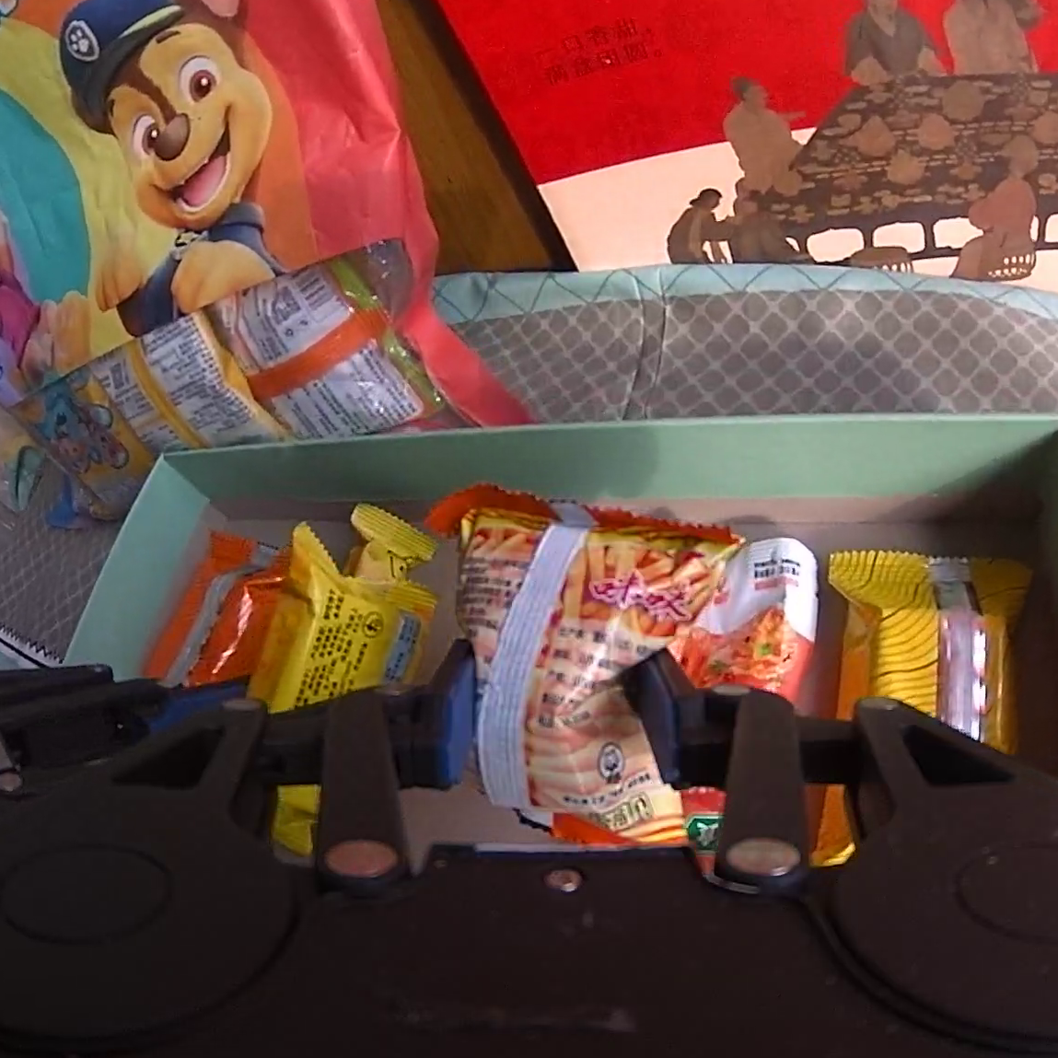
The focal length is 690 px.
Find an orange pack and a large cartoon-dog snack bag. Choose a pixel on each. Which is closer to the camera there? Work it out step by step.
Orange pack: at (567, 593), depth ~ 13.1 cm
Large cartoon-dog snack bag: at (107, 111), depth ~ 21.8 cm
Compare the depths: 13.1 < 21.8
Closer to the camera: orange pack
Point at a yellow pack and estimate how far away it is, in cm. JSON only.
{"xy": [925, 639], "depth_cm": 17.5}
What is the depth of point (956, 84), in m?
0.196
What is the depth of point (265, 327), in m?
0.262
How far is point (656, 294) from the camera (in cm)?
30.4
